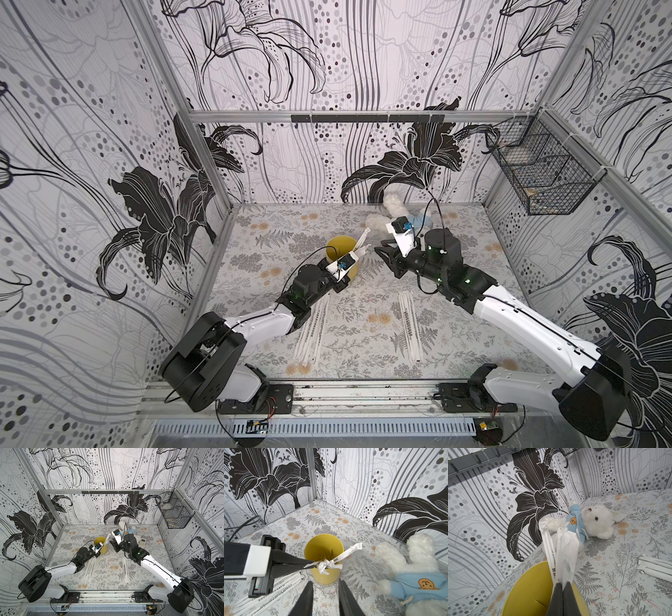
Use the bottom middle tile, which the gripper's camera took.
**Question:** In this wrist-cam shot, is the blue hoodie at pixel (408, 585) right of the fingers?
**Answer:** yep

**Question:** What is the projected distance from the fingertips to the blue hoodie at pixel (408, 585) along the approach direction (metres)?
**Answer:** That'd be 0.123 metres.

